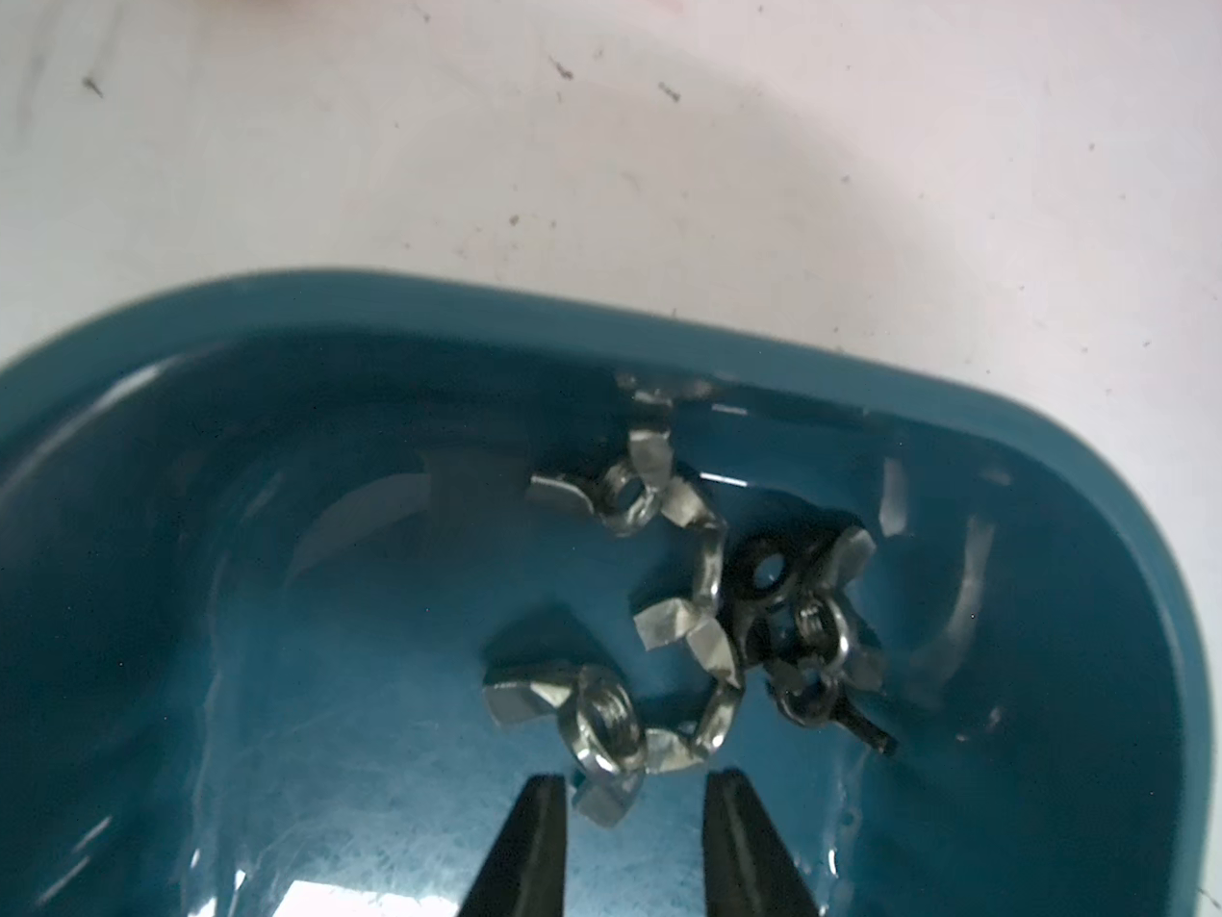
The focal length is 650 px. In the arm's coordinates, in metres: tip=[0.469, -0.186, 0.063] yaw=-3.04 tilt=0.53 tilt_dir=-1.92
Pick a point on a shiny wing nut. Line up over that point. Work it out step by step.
Shiny wing nut: pixel (522, 692)
Where the gripper would land: (591, 709)
Offset right in the picture ~ -0.014 m
Offset up in the picture ~ 0.003 m
Picture right, in the arm's axes = (cos(yaw), sin(yaw)) = (cos(-3.04), sin(-3.04)) = (-0.995, -0.101)
Picture up, in the arm's axes = (-sin(yaw), cos(yaw)) = (0.101, -0.995)
Move = offset right * picture right + offset up * picture up = -0.014 * (-0.995, -0.101) + 0.003 * (0.101, -0.995) = (0.014, -0.002) m
New position = tip + move = (0.469, -0.186) + (0.014, -0.002) = (0.483, -0.188) m
Length of the move = sqrt(0.014**2 + (-0.002)**2) = 0.014 m
Already lined up (within 0.02 m)? 0.014 < 0.02, so yes
